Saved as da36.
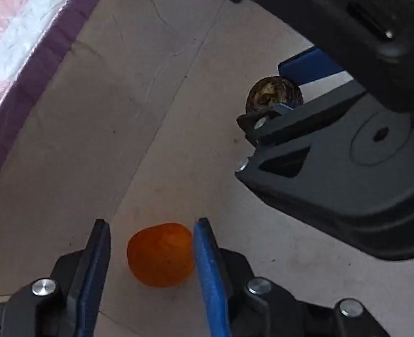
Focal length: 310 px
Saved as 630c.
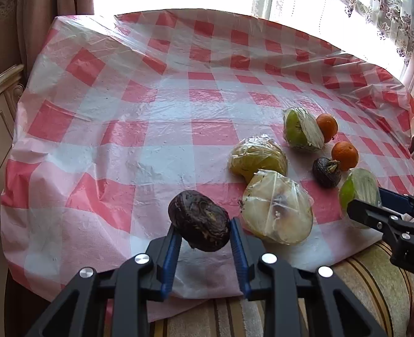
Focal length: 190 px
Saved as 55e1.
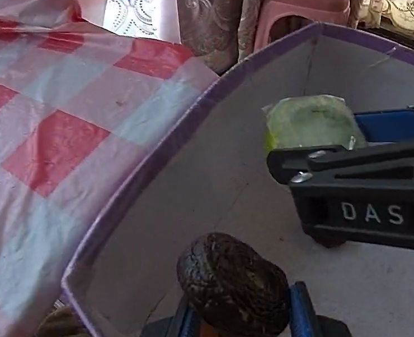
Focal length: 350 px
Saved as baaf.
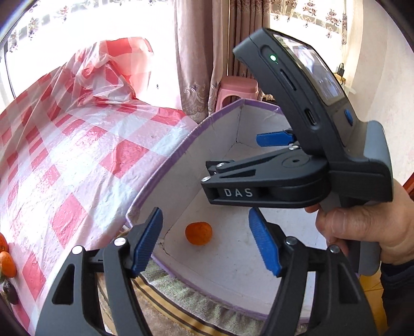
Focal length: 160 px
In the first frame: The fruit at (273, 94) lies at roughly 18 cm from the camera.
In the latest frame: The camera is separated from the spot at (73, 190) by 15 cm.
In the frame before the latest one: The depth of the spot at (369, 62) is 29 cm.
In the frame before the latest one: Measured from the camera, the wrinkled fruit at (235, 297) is 10 cm away.
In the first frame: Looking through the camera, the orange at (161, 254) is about 16 cm away.
